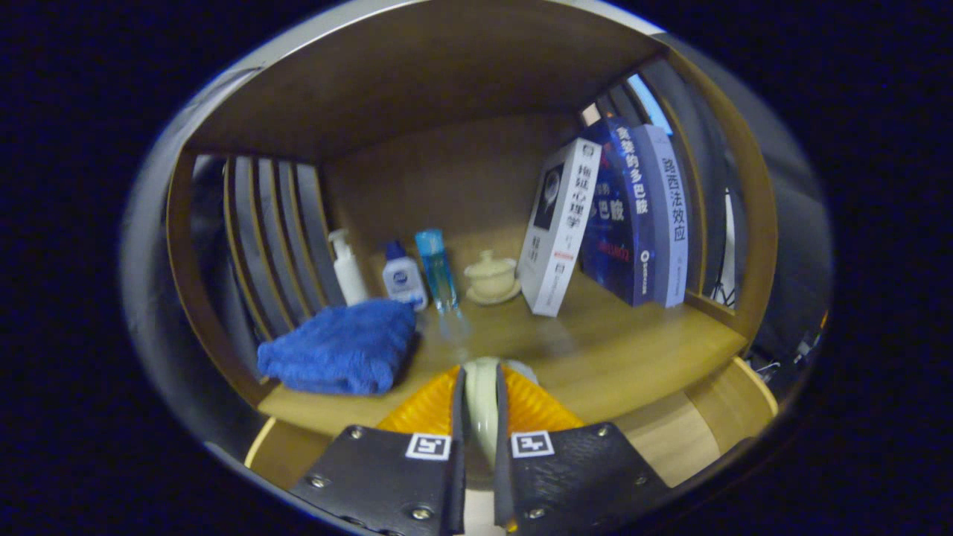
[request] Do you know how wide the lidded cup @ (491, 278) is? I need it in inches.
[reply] For the lidded cup @ (491, 278), the width is 2.9 in.
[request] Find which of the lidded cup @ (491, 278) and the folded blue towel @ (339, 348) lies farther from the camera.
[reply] Between the lidded cup @ (491, 278) and the folded blue towel @ (339, 348), the object deeper in the scene is the lidded cup.
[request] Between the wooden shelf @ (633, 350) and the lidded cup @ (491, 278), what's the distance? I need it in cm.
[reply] The segment joining the wooden shelf @ (633, 350) and the lidded cup @ (491, 278) has a length of 21.7 cm.
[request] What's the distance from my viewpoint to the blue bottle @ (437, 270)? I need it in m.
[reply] The camera is separated from the blue bottle @ (437, 270) by 0.368 m.
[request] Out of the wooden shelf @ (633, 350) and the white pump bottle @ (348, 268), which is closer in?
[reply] Between the wooden shelf @ (633, 350) and the white pump bottle @ (348, 268), the one closer to the camera is the wooden shelf.
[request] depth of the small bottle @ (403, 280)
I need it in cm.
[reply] The small bottle @ (403, 280) sits 38.8 cm from the camera.
